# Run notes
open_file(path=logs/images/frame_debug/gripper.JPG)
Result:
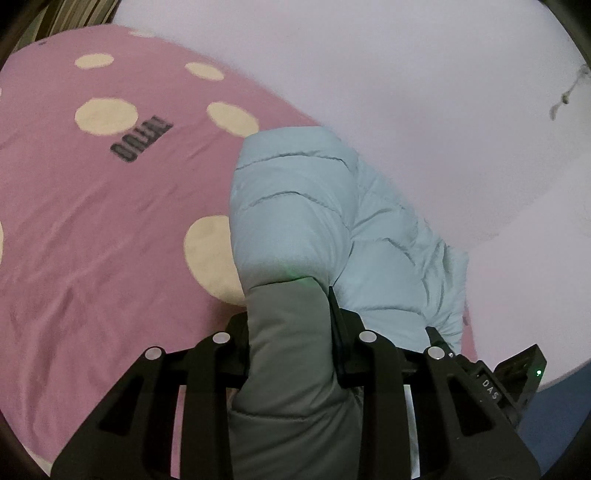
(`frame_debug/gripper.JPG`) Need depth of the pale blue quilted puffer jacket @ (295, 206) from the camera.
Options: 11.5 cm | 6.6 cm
11.5 cm
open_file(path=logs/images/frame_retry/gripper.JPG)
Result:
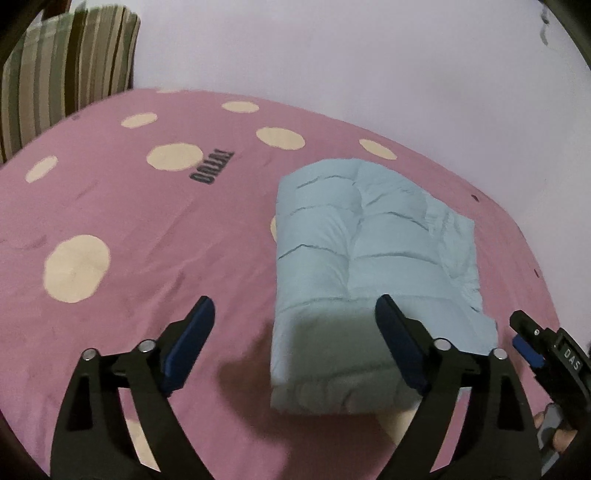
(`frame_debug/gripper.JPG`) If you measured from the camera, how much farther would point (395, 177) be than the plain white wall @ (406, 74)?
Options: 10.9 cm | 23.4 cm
23.4 cm
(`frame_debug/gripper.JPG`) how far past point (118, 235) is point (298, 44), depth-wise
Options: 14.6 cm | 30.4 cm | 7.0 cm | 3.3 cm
30.4 cm
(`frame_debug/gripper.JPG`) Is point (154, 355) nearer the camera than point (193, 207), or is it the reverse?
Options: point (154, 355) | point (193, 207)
point (154, 355)
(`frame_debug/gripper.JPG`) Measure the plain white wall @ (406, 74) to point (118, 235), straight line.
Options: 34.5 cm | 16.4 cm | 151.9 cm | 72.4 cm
72.4 cm
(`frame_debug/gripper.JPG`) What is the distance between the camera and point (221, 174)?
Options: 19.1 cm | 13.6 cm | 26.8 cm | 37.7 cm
26.8 cm
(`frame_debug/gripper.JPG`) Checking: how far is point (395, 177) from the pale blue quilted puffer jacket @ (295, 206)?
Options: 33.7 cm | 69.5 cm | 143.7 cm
69.5 cm
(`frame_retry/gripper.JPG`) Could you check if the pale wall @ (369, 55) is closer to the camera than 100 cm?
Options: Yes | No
Yes
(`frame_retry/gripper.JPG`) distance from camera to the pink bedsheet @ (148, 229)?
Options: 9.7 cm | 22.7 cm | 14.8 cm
22.7 cm
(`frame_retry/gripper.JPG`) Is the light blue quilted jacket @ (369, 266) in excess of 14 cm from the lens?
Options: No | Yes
Yes
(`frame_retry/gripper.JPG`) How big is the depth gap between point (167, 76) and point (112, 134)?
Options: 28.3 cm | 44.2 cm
28.3 cm
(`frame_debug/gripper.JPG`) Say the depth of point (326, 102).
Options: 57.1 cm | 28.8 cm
57.1 cm
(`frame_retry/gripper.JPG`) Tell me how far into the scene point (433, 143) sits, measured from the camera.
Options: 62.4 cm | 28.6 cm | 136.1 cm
62.4 cm
